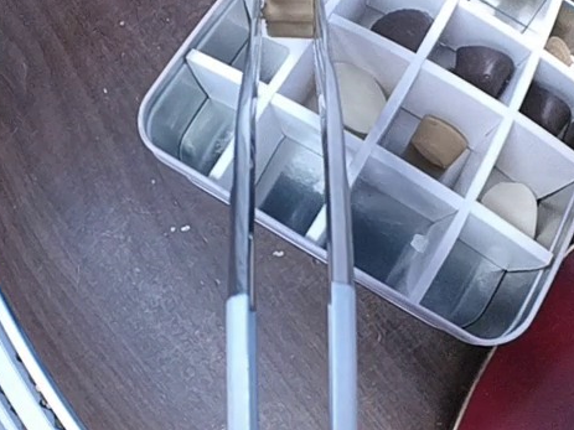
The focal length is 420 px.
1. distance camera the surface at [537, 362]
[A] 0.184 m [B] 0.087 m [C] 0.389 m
A
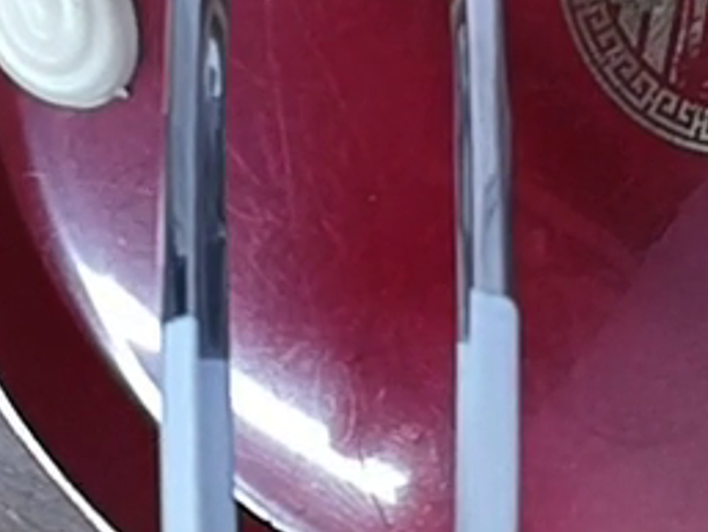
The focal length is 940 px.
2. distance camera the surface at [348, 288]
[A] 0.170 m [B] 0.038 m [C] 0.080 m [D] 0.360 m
A
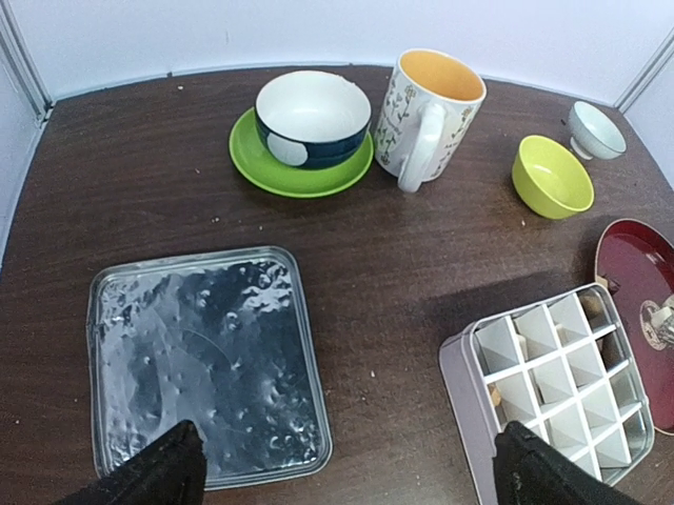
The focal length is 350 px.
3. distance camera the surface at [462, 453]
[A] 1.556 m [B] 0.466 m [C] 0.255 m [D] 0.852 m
C
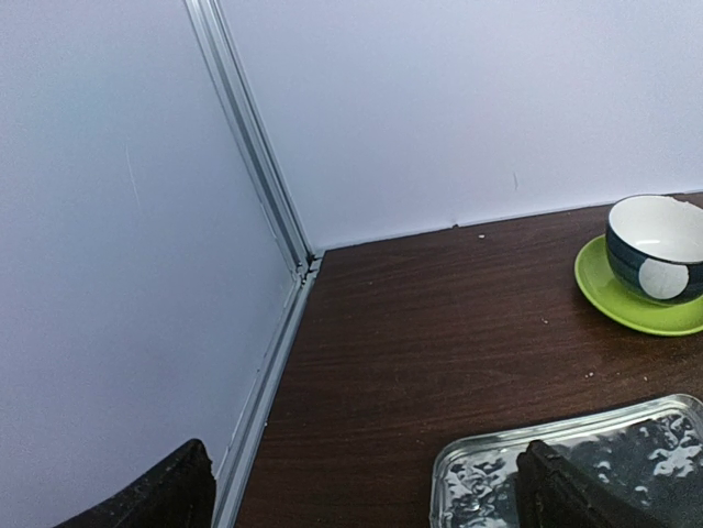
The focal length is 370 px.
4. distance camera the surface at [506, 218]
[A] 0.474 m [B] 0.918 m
A
